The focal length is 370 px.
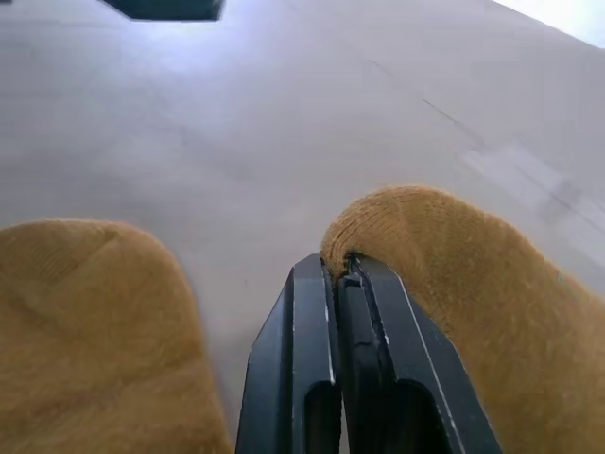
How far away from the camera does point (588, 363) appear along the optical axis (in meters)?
0.087

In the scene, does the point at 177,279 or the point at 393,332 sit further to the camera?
the point at 177,279

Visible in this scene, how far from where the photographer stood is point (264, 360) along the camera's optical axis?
6.2 centimetres

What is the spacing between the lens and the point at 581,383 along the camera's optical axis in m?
0.085

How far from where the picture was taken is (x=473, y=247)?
10.5 centimetres

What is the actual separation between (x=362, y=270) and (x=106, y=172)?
14.5 cm

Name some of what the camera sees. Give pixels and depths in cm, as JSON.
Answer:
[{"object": "mustard sock", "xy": [473, 274], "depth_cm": 10.3}]

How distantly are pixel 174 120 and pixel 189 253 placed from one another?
103mm

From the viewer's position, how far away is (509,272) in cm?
9.9

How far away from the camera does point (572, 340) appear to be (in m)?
0.090

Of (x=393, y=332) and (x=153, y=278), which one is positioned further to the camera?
(x=153, y=278)

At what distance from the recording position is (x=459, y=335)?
9.9cm

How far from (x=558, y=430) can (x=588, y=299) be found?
37 mm

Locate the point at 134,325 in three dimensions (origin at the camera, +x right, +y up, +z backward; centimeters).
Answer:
(-4.9, -3.0, -11.1)

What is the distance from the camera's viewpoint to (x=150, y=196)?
167 mm

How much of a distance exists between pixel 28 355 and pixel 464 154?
0.791ft

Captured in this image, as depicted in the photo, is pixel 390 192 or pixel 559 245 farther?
pixel 559 245

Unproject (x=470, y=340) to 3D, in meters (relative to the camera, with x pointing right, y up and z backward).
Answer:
(0.046, -0.030, -0.098)
